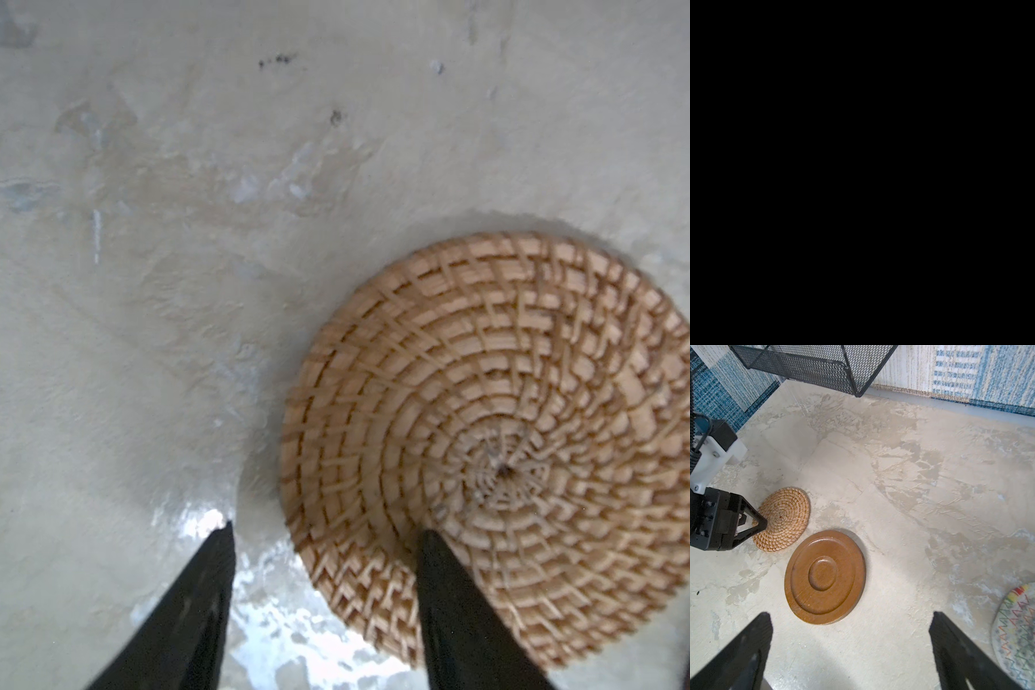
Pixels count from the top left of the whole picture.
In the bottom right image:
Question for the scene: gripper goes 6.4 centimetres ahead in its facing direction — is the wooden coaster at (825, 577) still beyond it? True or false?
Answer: True.
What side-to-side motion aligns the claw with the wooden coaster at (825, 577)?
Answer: 3.0 centimetres to the left.
